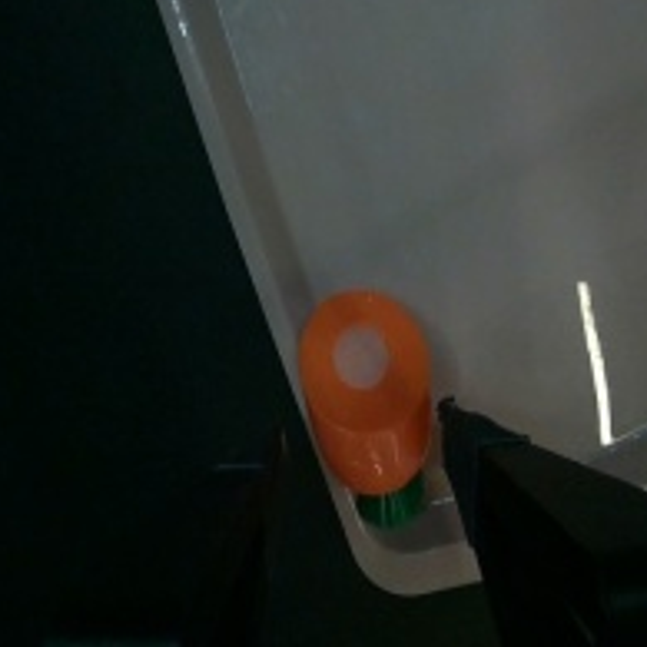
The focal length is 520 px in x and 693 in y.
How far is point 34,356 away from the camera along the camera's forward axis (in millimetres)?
185

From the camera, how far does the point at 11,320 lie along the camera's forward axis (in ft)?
0.602

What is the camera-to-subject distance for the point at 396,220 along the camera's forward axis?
0.150 metres

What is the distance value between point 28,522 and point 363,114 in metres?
0.169

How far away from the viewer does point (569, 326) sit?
14.6 cm

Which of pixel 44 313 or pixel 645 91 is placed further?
pixel 44 313

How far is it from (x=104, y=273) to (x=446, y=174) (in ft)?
0.361

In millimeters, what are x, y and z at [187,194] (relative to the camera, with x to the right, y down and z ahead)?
(-41, -29, 161)

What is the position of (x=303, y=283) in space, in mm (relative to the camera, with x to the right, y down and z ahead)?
(-6, -9, 155)

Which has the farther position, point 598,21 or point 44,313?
point 44,313

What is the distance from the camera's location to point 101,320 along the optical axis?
176 mm

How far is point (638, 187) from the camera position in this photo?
0.444ft

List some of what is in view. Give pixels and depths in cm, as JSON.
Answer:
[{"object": "pink tray", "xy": [559, 164], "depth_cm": 13.8}]

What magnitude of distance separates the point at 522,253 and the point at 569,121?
0.028 meters

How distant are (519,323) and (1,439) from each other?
0.184 m

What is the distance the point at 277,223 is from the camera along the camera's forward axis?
150 mm

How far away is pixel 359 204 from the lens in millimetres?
151
